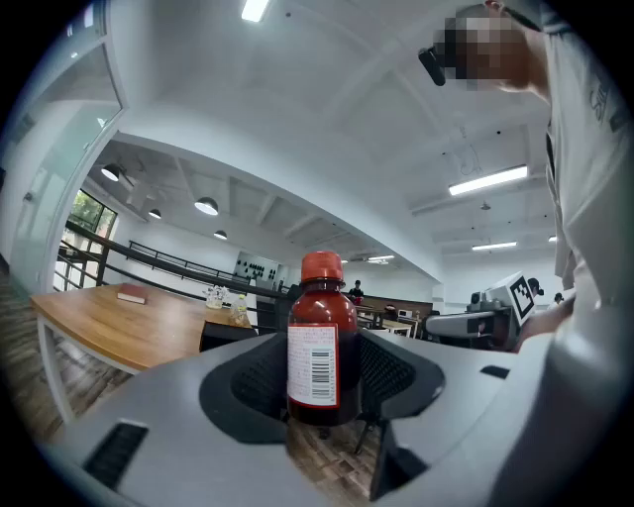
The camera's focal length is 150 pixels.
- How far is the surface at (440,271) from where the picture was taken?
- 4.0 m
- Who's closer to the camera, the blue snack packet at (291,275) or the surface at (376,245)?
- This image doesn't seem to have a blue snack packet in it.
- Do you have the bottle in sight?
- yes
